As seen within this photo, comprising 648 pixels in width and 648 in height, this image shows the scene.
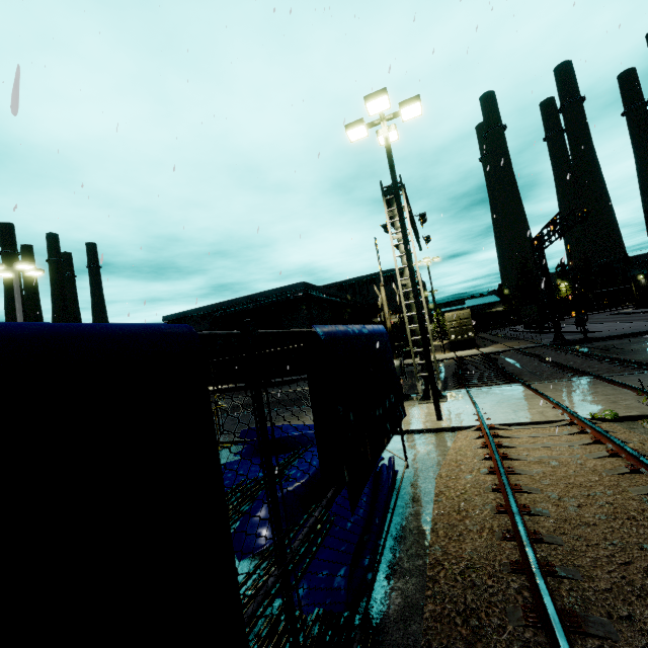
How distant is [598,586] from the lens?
3.22 meters

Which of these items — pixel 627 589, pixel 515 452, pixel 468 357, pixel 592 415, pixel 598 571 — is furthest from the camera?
pixel 468 357

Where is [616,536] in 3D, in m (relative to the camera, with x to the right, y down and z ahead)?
(3.50, 2.54, 3.88)

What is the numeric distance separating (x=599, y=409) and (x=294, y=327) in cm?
3255

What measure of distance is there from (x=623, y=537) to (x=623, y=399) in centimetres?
702

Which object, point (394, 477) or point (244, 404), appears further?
point (244, 404)

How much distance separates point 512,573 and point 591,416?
20.8 ft

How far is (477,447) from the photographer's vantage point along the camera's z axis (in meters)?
7.42

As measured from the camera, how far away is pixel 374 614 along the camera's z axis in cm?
355

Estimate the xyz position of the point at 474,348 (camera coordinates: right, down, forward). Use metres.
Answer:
(15.53, 2.56, 33.47)

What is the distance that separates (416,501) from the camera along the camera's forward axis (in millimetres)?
5727

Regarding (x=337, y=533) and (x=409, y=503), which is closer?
(x=337, y=533)

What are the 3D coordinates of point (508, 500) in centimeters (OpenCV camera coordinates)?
(266, 254, 466)

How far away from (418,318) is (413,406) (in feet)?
13.4

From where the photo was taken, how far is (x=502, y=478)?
5297 millimetres

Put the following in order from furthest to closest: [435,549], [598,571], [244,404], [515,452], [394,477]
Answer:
[244,404]
[515,452]
[394,477]
[435,549]
[598,571]

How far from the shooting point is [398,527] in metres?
5.07

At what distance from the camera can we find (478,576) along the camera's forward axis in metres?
3.64

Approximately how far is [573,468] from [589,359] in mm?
14378

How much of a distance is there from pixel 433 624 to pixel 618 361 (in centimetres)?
1660

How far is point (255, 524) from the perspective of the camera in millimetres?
5270

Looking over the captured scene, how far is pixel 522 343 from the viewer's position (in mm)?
29453

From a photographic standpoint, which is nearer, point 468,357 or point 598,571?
point 598,571
